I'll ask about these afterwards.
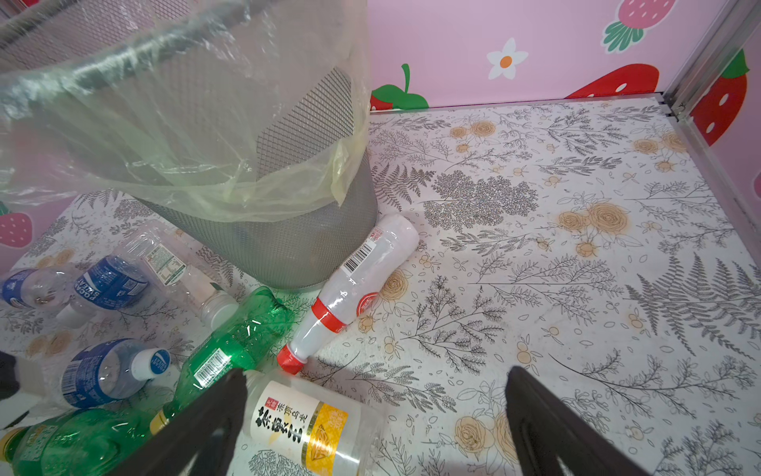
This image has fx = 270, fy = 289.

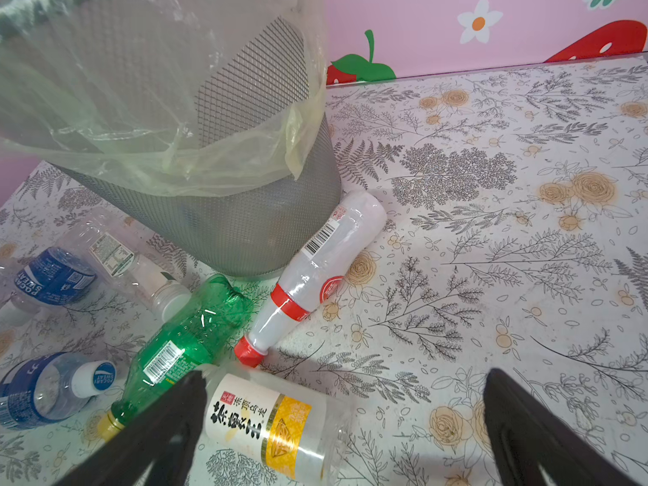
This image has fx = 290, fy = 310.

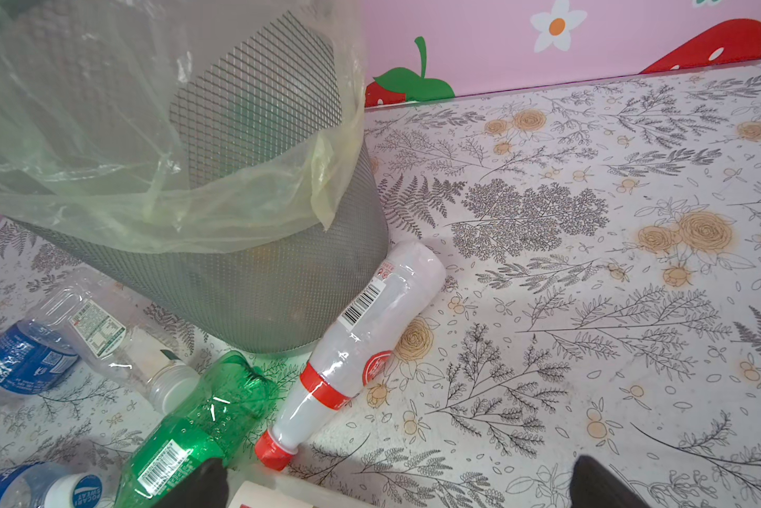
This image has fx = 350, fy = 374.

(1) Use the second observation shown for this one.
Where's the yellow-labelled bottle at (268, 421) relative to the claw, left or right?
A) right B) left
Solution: B
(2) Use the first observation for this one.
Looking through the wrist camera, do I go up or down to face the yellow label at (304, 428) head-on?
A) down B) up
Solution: A
